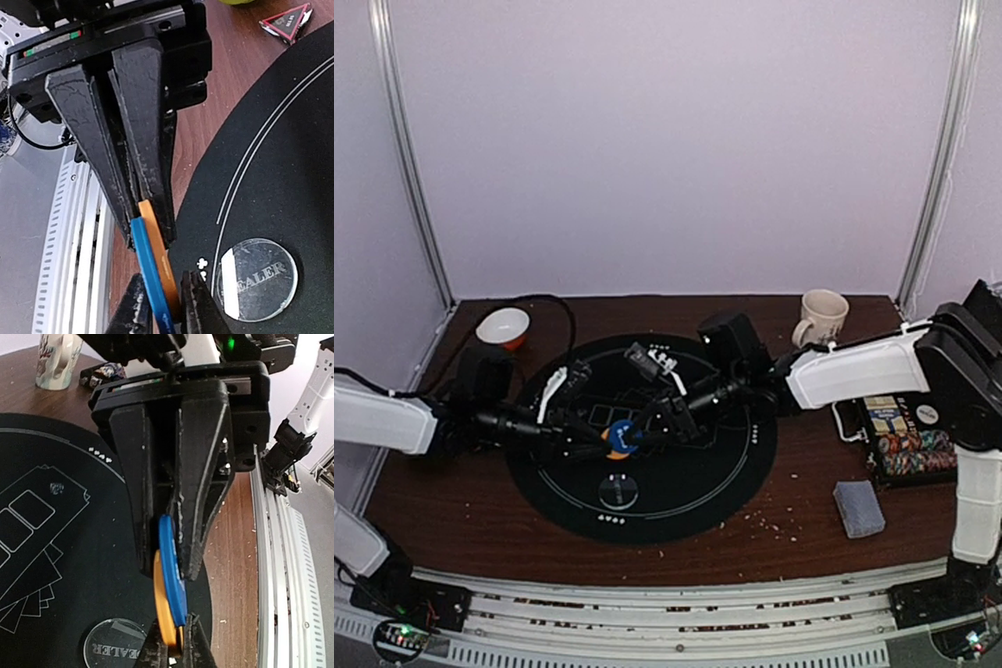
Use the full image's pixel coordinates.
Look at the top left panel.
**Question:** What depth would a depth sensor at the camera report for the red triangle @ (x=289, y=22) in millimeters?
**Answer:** 297mm

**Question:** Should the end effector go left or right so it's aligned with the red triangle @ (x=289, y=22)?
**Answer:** Right

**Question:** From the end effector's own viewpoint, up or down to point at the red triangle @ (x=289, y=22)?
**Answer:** Up

